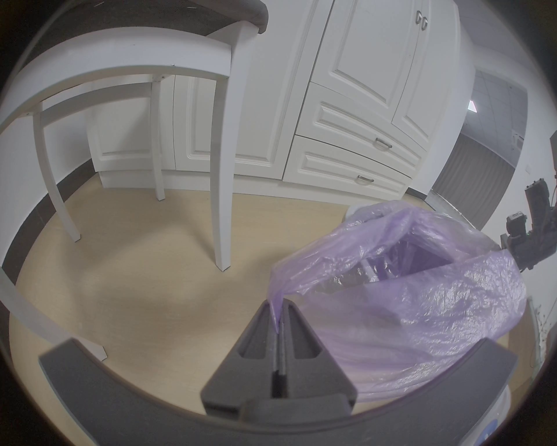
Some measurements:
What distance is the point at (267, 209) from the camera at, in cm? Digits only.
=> 55.3
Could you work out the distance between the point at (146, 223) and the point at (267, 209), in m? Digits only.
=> 0.405
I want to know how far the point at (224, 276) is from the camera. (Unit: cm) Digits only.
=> 31.4
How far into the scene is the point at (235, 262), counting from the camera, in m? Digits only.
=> 0.351
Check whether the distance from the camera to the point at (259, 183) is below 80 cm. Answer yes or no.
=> yes
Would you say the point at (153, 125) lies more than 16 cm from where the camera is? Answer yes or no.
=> yes
